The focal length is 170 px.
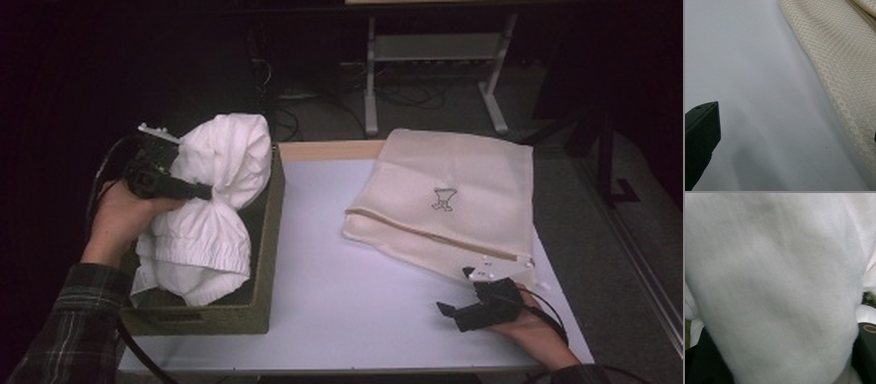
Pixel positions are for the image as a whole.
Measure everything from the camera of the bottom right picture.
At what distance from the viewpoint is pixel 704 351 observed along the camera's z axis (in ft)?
0.20

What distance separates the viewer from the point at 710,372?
0.05 m

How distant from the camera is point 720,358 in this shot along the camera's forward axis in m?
0.06

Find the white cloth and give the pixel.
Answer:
(770, 284)

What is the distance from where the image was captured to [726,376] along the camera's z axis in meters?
0.05

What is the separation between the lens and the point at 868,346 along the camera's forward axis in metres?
0.07

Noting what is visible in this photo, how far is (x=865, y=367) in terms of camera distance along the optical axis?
0.07 meters
